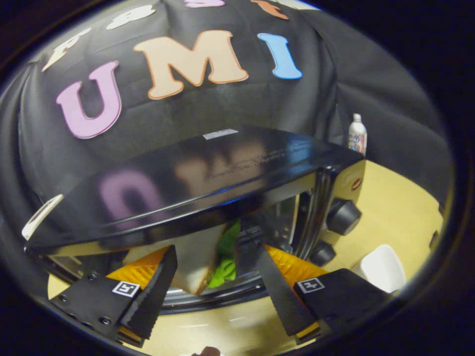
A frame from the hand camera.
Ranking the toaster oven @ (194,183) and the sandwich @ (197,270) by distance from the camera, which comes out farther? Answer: sandwich
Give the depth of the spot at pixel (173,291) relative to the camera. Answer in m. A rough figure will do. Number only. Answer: 0.14
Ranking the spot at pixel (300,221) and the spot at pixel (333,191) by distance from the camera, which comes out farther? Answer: spot at pixel (300,221)
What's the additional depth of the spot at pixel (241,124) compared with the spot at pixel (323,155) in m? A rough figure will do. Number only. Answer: 0.45
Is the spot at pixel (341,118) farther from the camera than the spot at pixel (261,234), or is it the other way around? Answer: spot at pixel (341,118)
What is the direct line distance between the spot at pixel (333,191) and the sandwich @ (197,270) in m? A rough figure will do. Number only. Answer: 0.13
